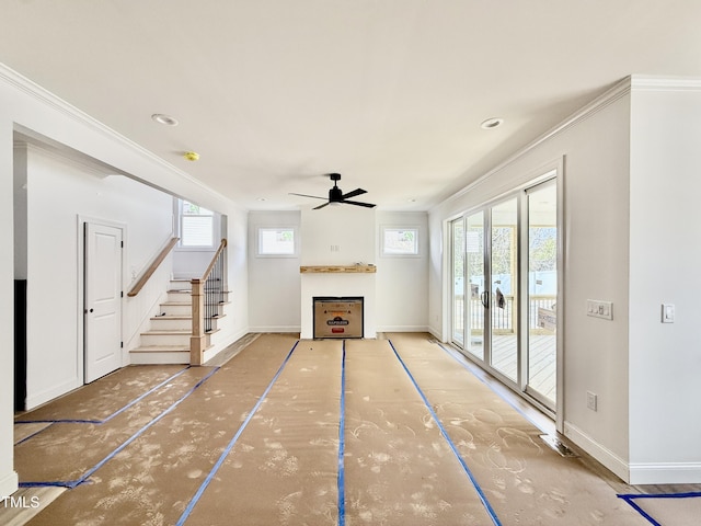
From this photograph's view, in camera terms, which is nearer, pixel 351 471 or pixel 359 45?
pixel 359 45

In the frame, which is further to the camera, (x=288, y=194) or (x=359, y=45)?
(x=288, y=194)

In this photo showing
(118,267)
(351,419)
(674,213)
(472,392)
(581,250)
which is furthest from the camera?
(118,267)

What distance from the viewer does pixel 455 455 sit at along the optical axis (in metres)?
2.30

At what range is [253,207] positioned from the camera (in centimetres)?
643

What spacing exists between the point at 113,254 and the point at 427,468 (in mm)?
4546

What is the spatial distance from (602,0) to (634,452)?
256 cm

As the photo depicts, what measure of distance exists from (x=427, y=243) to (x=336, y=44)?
5.51m

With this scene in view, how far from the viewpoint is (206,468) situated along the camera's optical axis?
216 centimetres

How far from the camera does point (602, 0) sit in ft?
4.59

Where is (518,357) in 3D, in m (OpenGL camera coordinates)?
(1.84, -1.04, -3.40)

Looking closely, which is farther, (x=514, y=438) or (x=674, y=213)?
(x=514, y=438)

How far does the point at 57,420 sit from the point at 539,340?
471 cm

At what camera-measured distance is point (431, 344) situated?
5.61m

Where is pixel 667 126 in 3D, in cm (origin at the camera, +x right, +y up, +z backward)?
(205, 88, -201)

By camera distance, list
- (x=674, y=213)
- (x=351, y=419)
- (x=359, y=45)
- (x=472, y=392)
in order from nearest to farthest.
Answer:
(x=359, y=45), (x=674, y=213), (x=351, y=419), (x=472, y=392)

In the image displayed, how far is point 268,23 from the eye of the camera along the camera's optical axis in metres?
1.51

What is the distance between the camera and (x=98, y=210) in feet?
13.0

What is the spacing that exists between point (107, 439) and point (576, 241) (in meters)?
4.08

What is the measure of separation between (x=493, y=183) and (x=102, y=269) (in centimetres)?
508

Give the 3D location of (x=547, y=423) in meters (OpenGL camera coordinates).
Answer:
(1.77, -1.44, -2.79)

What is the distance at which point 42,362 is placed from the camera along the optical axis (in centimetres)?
321

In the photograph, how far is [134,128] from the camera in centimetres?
266
